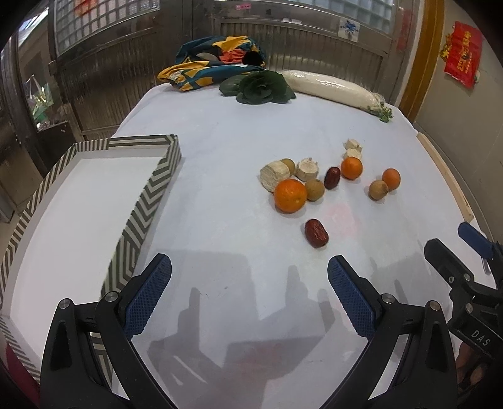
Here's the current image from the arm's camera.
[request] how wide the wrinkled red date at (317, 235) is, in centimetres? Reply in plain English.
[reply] The real width of the wrinkled red date at (317, 235) is roughly 1.9 cm.
